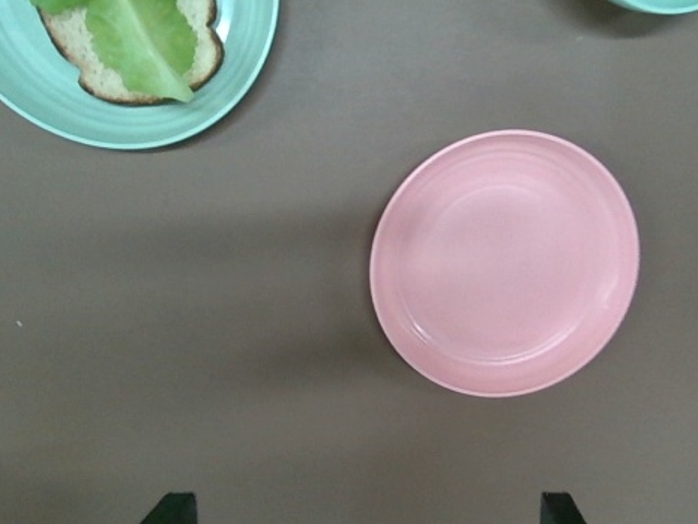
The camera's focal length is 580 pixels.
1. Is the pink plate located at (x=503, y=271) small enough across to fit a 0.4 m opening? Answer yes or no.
Yes
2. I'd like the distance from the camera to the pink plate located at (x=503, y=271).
Approx. 0.437 m
